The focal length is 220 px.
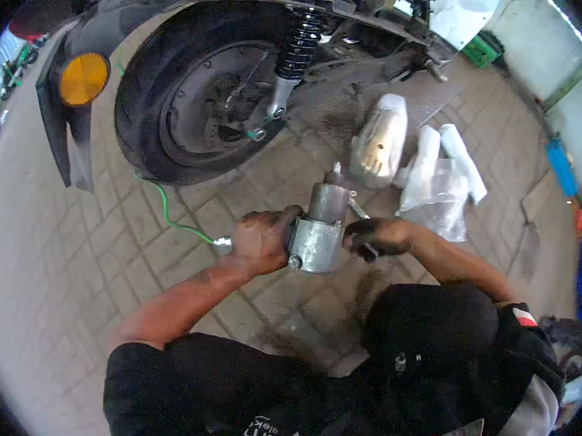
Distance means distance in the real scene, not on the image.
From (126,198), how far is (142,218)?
0.398 ft

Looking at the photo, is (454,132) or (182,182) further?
(454,132)

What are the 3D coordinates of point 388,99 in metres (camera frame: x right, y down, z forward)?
(0.389, -0.472, 0.742)

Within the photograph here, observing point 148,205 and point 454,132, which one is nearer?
point 148,205

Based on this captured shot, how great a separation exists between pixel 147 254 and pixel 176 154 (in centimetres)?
39.8

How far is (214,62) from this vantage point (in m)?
0.287

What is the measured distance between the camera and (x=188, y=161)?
0.446 m

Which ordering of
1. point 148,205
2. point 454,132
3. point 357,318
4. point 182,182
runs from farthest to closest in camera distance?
point 454,132 > point 148,205 > point 357,318 > point 182,182

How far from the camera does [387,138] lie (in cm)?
67.0

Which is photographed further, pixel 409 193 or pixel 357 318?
pixel 409 193

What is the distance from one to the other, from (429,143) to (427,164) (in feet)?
0.329

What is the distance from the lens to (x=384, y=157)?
648 millimetres

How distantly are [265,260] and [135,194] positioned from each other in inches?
24.85

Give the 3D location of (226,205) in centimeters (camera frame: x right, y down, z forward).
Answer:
(-20.3, -3.8, 68.0)

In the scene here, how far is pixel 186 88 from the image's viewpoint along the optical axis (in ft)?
0.969

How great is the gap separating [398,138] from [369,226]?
18.54 inches

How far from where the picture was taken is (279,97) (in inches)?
12.99

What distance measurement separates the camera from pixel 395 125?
697 millimetres

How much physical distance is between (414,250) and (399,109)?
657 millimetres

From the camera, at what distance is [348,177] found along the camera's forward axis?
0.694 m

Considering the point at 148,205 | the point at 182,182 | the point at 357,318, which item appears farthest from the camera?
the point at 148,205

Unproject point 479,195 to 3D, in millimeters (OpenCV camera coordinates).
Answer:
(782, -93, 680)

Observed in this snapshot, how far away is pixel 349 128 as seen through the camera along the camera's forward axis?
74.0cm
